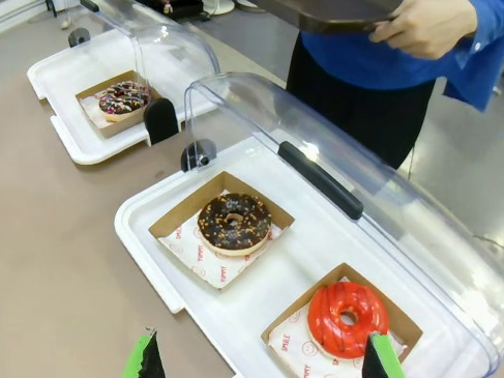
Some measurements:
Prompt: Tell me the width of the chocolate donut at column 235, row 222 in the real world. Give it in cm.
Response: 9.3

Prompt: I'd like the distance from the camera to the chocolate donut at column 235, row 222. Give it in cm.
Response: 47.8

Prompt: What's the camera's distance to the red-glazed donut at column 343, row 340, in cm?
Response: 38.6

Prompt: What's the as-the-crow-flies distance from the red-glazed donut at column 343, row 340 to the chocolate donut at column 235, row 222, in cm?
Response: 20.0

